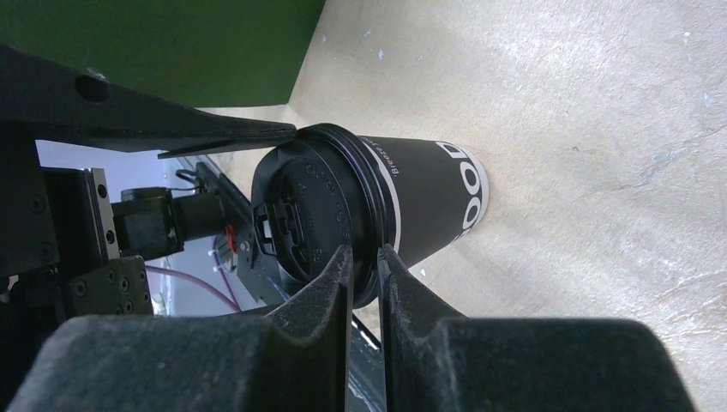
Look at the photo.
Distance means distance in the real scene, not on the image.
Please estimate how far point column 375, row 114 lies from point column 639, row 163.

17.7 cm

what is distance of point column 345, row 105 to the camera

31.3 cm

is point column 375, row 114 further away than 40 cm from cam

No

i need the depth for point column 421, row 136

26.0 cm

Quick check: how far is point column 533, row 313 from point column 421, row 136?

13.5 cm

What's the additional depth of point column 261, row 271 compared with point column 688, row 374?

31.5 cm

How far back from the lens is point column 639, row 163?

17.0 cm

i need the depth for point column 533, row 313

22.5 cm

